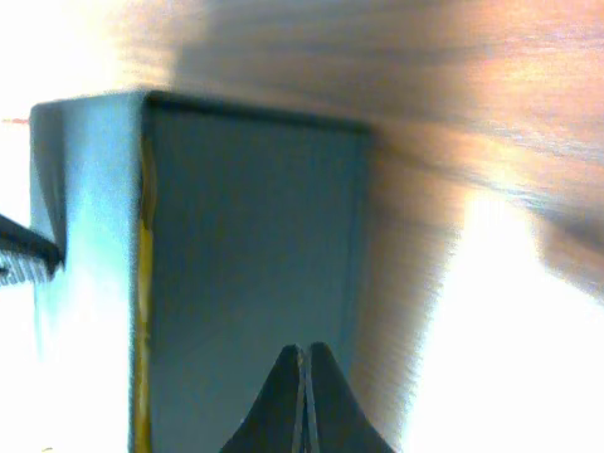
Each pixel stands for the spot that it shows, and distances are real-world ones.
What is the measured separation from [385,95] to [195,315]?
3.68 inches

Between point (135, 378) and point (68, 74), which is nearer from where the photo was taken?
point (135, 378)

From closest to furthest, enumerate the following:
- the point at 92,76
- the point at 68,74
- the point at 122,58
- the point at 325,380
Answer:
1. the point at 325,380
2. the point at 122,58
3. the point at 92,76
4. the point at 68,74

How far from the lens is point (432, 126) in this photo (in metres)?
0.125

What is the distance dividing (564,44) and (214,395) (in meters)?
0.132

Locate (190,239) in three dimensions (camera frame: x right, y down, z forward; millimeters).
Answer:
(-30, 4, 110)

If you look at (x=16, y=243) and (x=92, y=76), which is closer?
(x=16, y=243)

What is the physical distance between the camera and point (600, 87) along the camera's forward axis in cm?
9.2

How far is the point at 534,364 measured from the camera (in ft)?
0.359

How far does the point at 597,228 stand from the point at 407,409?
87 millimetres

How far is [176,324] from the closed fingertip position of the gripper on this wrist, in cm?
3.8

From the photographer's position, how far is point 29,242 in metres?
0.169

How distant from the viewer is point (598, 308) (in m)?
0.097

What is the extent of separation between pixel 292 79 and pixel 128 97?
0.086 m

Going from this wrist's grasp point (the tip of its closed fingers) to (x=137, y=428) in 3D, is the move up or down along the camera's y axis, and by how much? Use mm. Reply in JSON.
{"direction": "down", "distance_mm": 21}

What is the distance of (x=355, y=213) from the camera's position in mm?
147

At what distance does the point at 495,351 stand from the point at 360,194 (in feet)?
0.215

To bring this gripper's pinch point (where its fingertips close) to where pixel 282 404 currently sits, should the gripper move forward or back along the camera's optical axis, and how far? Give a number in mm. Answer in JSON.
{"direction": "back", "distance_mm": 27}

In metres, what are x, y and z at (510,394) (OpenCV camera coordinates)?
(0.059, 0.047, 0.115)

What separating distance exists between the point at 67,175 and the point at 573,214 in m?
0.172

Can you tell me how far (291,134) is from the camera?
125mm

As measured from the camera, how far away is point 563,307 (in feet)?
0.337

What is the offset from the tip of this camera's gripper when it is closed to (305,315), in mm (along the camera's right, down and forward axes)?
(2, -4, 45)

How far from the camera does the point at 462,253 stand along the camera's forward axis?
0.122 meters

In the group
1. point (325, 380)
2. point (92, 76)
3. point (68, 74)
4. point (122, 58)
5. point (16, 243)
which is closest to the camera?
point (325, 380)

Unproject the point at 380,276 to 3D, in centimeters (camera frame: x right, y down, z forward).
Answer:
(2.8, 1.8, 14.8)

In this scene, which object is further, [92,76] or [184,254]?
[92,76]
